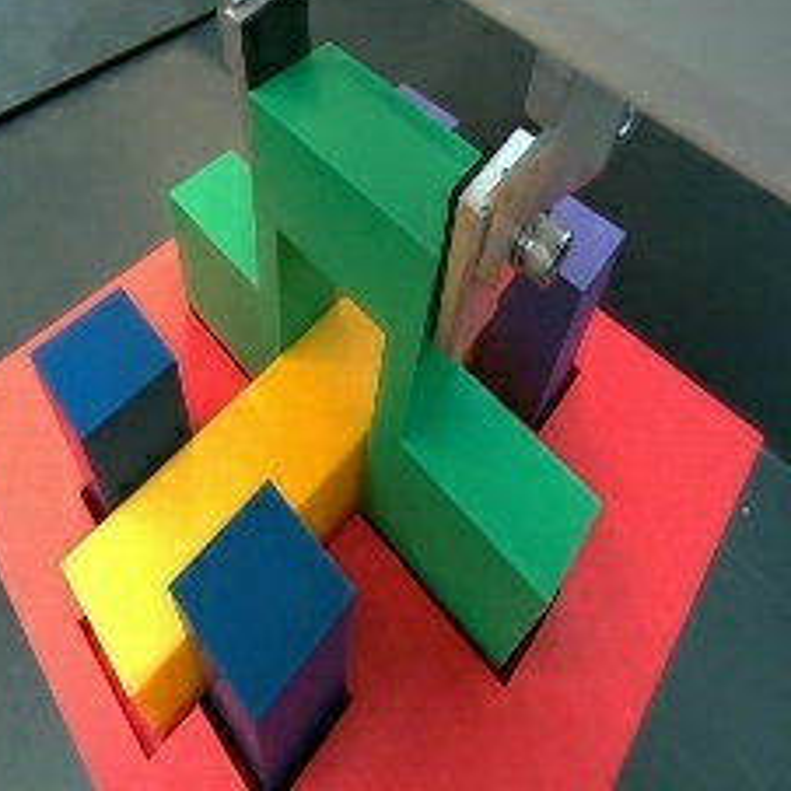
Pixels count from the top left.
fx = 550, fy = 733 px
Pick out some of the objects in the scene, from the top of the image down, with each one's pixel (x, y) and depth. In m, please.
1. purple block: [407, 92]; 0.223 m
2. purple block: [526, 351]; 0.198 m
3. blue block: [110, 379]; 0.149 m
4. yellow block: [302, 425]; 0.175 m
5. blue block: [267, 610]; 0.119 m

